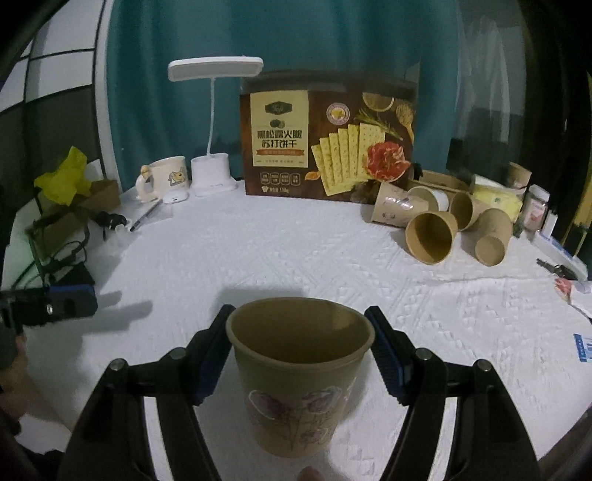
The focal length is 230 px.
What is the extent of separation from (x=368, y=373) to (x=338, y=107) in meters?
0.386

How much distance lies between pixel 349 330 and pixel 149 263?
0.285 metres

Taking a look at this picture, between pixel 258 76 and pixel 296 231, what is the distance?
0.970 ft

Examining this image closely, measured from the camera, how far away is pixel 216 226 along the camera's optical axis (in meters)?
0.350

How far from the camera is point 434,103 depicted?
1.137ft

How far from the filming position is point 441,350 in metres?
0.167

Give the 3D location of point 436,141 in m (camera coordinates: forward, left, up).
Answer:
(0.406, -0.312, 0.245)

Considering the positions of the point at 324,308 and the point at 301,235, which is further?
the point at 301,235

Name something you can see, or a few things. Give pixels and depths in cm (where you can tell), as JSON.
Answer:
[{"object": "cracker box", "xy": [329, 137], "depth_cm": 36.7}, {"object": "paper cup", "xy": [296, 374], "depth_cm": 6.8}, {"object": "teal curtain", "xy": [333, 41]}, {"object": "tablecloth", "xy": [296, 252], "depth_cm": 29.8}]

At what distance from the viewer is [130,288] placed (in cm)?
22.6

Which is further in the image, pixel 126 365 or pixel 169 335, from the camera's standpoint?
pixel 169 335

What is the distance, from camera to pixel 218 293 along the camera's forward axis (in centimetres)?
23.3

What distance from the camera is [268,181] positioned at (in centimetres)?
43.5

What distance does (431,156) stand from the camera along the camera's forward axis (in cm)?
43.6

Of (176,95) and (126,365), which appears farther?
(176,95)

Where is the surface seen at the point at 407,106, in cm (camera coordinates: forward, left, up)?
(30.8, -19.0, 25.0)

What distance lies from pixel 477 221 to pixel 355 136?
266 millimetres

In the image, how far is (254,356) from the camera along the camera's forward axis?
0.238 ft
